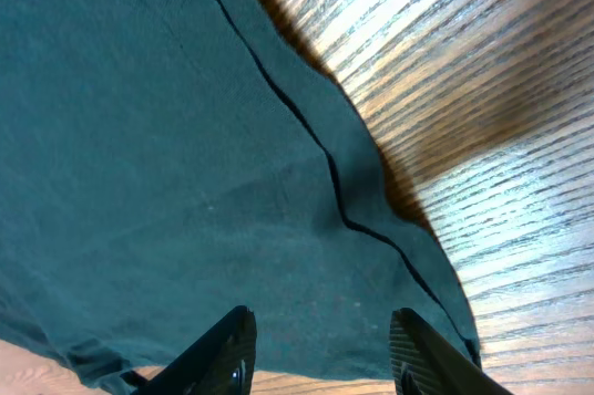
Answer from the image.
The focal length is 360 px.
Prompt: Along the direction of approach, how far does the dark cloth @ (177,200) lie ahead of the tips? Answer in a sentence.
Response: The dark cloth @ (177,200) lies ahead of the gripper tips, along the gripper axis, by 2.9 inches.

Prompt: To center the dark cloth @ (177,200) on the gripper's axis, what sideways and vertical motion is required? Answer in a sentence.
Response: In the plane at right angles to the fingers, the tool must move to align with the dark cloth @ (177,200) by 2.6 inches to the left and 0.0 inches up.

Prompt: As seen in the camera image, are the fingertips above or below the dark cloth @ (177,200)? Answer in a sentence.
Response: In the camera image, the fingertips are below the dark cloth @ (177,200).

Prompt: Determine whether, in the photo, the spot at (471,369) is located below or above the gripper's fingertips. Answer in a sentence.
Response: In the photo, the spot at (471,369) is below the gripper's fingertips.

